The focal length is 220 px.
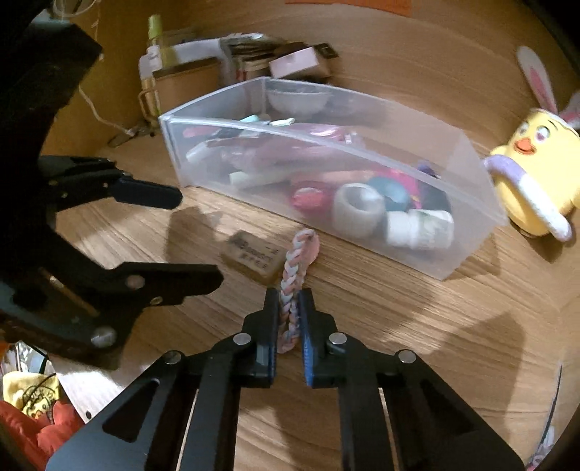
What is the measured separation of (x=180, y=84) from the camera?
20.1 cm

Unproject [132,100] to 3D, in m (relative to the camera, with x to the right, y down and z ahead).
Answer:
(-0.319, -0.293, 0.316)

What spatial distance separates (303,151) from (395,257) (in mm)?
97

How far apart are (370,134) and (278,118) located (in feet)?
0.41

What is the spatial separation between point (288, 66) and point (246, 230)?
0.26 meters

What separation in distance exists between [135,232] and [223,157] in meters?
0.10

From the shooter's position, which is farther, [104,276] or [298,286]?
[298,286]

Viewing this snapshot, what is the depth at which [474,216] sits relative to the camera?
0.301ft

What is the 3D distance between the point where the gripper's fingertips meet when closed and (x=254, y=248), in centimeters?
4.1

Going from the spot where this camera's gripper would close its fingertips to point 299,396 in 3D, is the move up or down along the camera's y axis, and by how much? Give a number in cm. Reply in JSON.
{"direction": "down", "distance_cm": 4.5}

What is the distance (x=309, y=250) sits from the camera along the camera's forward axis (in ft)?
0.46

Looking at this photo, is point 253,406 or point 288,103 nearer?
point 253,406

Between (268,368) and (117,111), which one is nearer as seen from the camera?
(268,368)

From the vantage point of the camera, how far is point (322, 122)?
248 millimetres

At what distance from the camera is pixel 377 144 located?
23.4 centimetres

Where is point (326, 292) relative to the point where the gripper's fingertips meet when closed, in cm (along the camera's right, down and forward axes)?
(2.5, -0.4, 0.8)

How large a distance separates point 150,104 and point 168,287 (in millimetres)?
332

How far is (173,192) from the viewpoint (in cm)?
15.0

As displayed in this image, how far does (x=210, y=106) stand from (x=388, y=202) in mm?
184

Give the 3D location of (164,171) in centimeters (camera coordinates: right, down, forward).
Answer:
(-14.2, -8.3, 22.8)

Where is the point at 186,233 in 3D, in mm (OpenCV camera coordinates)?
(-79, -6, 167)

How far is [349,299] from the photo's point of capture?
0.441 ft

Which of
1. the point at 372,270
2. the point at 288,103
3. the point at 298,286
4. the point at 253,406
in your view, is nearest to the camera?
the point at 253,406

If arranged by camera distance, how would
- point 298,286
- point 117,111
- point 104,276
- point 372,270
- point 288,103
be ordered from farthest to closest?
1. point 117,111
2. point 288,103
3. point 372,270
4. point 298,286
5. point 104,276

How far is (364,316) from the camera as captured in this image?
0.13m

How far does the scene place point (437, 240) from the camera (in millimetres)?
118

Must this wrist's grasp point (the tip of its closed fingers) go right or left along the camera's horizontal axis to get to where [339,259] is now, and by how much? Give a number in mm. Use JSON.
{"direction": "right", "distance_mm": 37}
